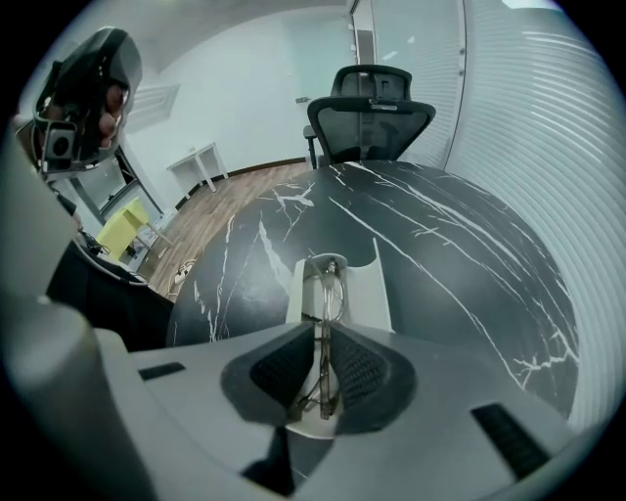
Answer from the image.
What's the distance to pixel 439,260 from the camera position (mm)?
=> 166
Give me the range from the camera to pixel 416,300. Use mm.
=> 142
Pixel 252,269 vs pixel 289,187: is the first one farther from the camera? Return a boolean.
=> False
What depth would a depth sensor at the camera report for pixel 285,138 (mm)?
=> 1925
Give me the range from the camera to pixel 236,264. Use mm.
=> 204
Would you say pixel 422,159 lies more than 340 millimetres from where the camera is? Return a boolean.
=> True
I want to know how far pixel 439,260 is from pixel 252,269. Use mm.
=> 258
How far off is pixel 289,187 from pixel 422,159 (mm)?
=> 847
